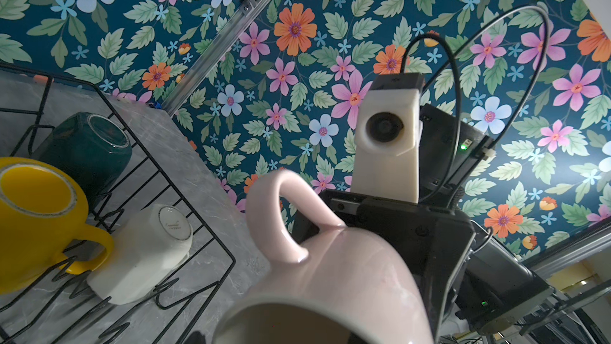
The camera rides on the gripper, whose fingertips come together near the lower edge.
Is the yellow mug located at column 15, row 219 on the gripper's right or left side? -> Left.
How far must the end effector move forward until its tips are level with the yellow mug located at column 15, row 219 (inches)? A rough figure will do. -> 4 inches.
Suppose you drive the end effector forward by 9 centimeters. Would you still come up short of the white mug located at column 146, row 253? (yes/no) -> Yes.
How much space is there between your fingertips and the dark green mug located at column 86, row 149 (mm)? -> 293 millimeters.
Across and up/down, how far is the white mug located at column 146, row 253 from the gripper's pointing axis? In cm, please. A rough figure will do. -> Left: 15 centimeters, then down: 8 centimeters.
